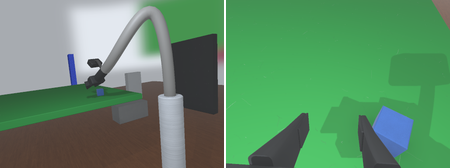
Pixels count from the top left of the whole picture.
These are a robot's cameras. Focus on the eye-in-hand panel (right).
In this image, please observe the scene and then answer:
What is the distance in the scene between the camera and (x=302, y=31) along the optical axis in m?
0.34

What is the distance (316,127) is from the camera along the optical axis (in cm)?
17.2

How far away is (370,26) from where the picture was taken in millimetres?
386

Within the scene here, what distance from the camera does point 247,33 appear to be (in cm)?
32.3

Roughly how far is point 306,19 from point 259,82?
0.27 meters

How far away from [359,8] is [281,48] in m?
0.35

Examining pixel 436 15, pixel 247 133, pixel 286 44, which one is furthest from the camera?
pixel 436 15

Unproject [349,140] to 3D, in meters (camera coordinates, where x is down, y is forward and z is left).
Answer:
(0.072, 0.162, -0.015)

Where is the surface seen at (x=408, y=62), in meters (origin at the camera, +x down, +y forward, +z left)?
(-0.046, 0.276, -0.151)

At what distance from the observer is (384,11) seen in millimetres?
471

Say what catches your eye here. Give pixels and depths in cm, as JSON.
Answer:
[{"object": "cube", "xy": [393, 130], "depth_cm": 13.7}]

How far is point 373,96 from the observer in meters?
0.21

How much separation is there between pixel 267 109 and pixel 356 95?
13.5 cm

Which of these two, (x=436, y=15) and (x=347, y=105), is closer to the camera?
(x=347, y=105)

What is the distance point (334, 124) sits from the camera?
0.18 metres

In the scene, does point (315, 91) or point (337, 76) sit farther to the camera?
point (337, 76)

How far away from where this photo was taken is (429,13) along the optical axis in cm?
48.0

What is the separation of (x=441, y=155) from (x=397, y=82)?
121 mm
